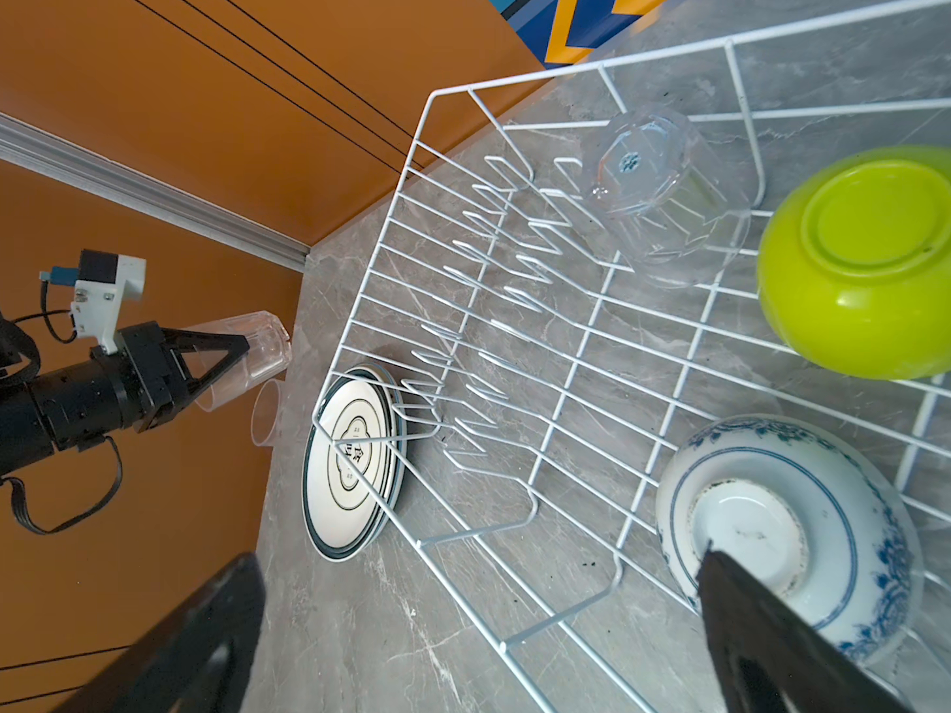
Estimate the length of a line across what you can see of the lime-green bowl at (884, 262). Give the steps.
Real size ≈ 10.0 cm
Opposite edges: (897, 147), (908, 379)
Size in the image = √((908 − 897)² + (379 − 147)²) = 232 px
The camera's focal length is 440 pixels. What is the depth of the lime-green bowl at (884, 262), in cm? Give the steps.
Depth = focal length × real size ÷ size in the image = 440 × 10.0 ÷ 232 = 19.0 cm
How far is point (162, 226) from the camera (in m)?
0.75
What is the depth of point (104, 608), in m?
0.61
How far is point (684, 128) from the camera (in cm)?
23.8
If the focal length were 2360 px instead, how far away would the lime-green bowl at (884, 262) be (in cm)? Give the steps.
Depth = focal length × real size ÷ size in the image = 2360 × 10.0 ÷ 232 = 101.7 cm
